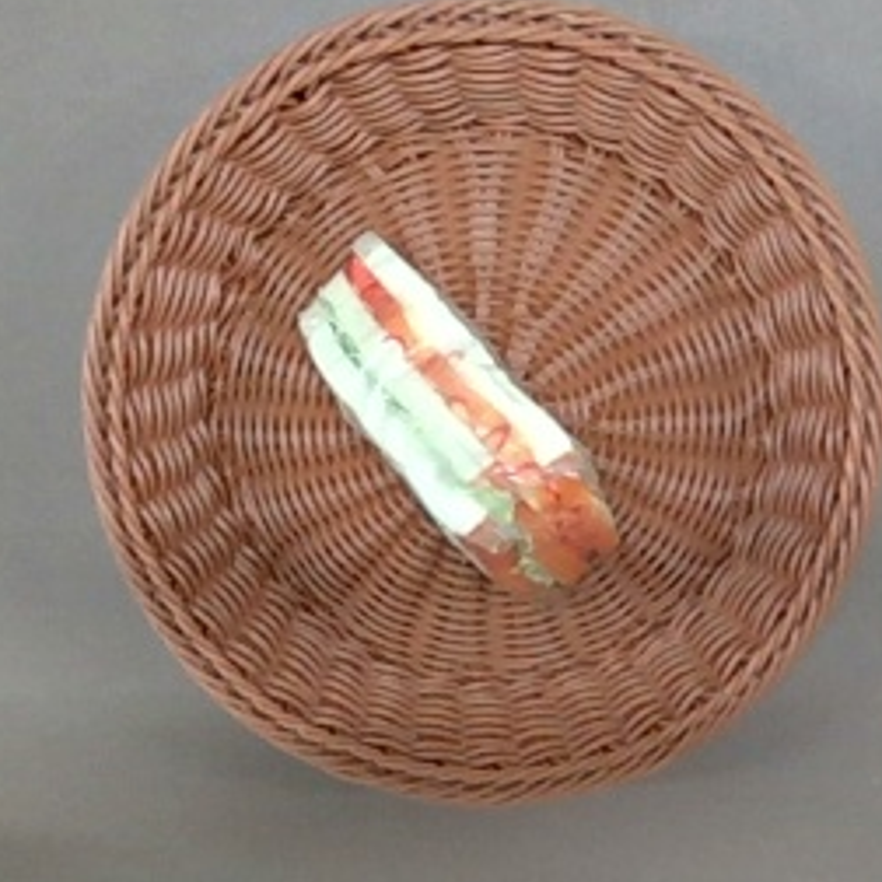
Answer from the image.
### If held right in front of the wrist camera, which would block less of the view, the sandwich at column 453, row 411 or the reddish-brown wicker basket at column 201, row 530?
the sandwich

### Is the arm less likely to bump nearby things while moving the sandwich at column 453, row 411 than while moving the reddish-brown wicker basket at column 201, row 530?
yes

